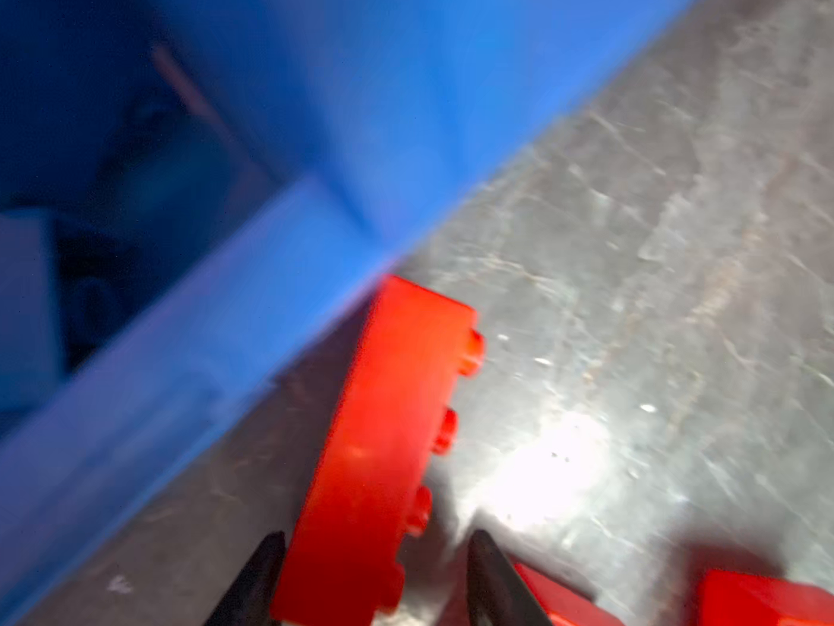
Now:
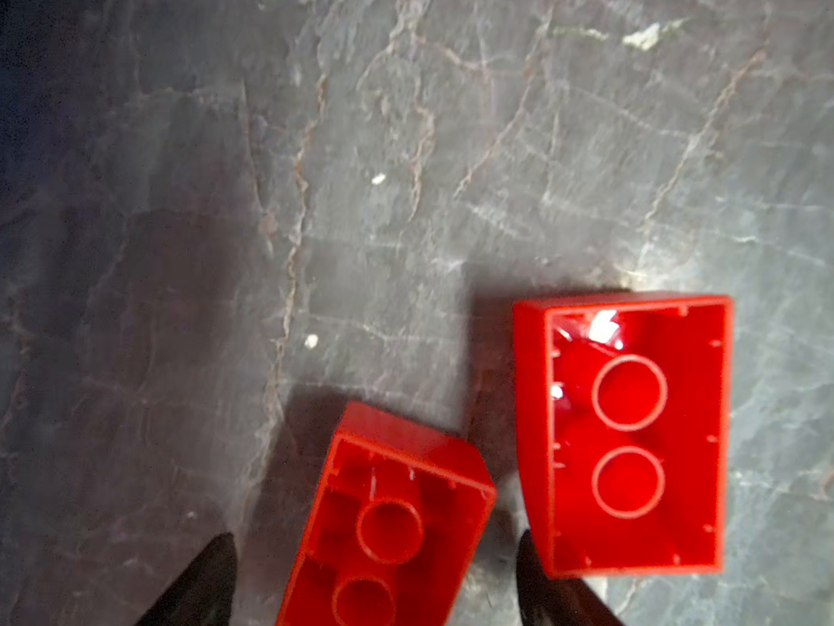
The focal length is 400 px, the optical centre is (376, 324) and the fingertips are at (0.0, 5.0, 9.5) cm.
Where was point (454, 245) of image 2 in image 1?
[684, 483]
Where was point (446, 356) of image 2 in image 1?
[648, 569]
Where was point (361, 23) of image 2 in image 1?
[677, 293]
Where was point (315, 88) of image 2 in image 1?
[627, 320]
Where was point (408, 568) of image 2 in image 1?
out of view
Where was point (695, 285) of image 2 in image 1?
out of view
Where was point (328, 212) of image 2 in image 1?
[602, 415]
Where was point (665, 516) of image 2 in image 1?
out of view
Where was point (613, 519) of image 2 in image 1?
out of view
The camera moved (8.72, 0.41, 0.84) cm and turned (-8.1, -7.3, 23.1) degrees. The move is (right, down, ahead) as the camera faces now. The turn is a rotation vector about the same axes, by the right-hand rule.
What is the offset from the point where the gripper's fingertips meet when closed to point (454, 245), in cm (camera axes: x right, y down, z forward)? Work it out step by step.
Same point in image 1: (684, 483)
Lens distortion: small
Without the rotation = (684, 483) rotated by (8.1, 7.3, -23.1) degrees = (796, 283)
Disparity in x = 796 - 454 = 342 px
Pixels from centre = 796 - 376 = 420 px
Depth = (focal length · move right - pixels from centre · move ahead) / disparity = (400 · 8.72 - 420 · 0.84) / 342 = (3488 - 352.8) / 342 = 3135.2 / 342 = 9.2 cm
Right of the camera = (x - centre x) · depth / focal length = (454 - 376) · 9.2 / 400 = 1.8 cm
Down from the camera = (y - centre y) · depth / focal length = (245 - 324) · 9.2 / 400 = -1.8 cm
From the fingertips = (right, down, depth) - fingertips = (1.8, -1.8, 9.2) - (0.0, 5.0, 9.5) = (1.8, -6.8, -0.3) cm
Between the fingers? no
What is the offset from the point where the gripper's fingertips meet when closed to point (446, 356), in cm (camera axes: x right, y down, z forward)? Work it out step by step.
Same point in image 1: (648, 569)
Lens distortion: small
Without the rotation = (648, 569) rotated by (8.1, 7.3, -23.1) degrees = (781, 382)
Disparity in x = 781 - 446 = 335 px
Pixels from centre = 781 - 376 = 405 px
Depth = (focal length · move right - pixels from centre · move ahead) / disparity = (400 · 8.72 - 405 · 0.84) / 335 = (3488 - 340.2) / 335 = 3147.8 / 335 = 9.4 cm
Right of the camera = (x - centre x) · depth / focal length = (446 - 376) · 9.4 / 400 = 1.6 cm
Down from the camera = (y - centre y) · depth / focal length = (356 - 324) · 9.4 / 400 = 0.8 cm
From the fingertips = (right, down, depth) - fingertips = (1.6, 0.8, 9.4) - (0.0, 5.0, 9.5) = (1.6, -4.2, -0.1) cm
Between the fingers? no
